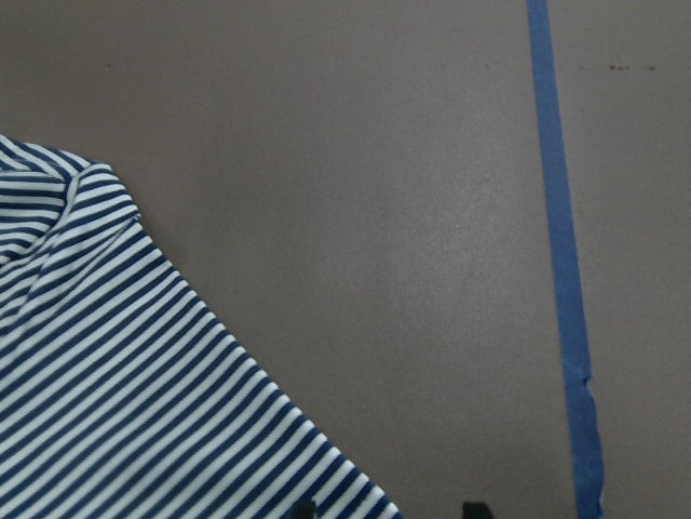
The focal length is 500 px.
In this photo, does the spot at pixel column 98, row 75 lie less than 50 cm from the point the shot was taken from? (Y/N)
Y
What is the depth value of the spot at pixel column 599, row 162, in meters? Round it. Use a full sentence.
In this image, the depth of the spot at pixel column 599, row 162 is roughly 0.22 m.
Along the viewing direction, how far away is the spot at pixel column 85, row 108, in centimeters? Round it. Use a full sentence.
In this image, the depth of the spot at pixel column 85, row 108 is roughly 25 cm.
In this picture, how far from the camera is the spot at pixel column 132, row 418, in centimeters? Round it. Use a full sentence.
Seen from the camera, the spot at pixel column 132, row 418 lies at a depth of 18 cm.
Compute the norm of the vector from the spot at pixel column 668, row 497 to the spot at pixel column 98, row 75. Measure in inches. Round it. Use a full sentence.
The estimated distance from the spot at pixel column 98, row 75 to the spot at pixel column 668, row 497 is 12 in.
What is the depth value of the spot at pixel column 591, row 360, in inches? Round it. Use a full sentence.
The spot at pixel column 591, row 360 lies at roughly 7 in from the camera.
